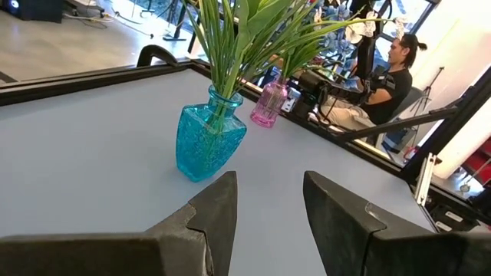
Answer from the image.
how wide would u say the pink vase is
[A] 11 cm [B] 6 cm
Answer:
B
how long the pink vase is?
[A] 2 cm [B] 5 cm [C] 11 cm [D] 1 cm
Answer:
C
